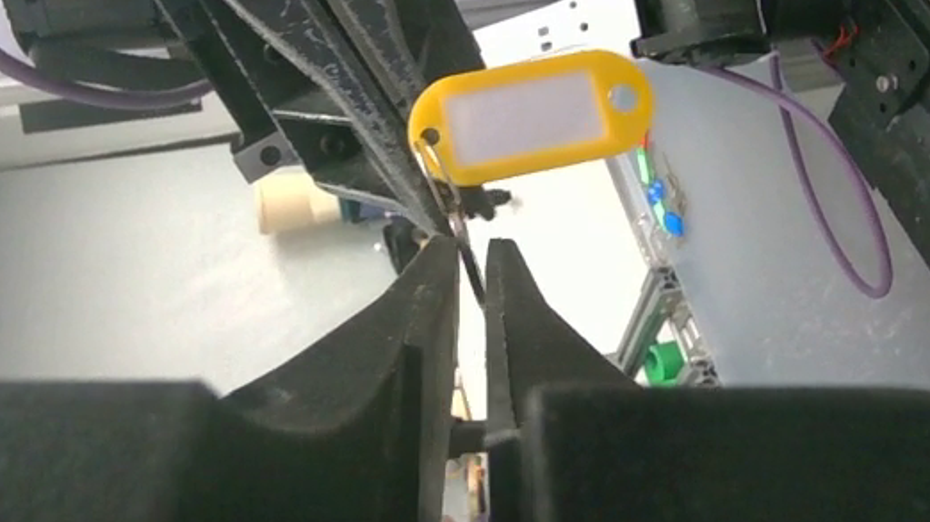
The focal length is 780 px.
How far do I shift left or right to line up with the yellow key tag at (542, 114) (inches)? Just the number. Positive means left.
-0.5

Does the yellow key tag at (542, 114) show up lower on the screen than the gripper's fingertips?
no

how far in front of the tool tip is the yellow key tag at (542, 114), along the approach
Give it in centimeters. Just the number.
1.9

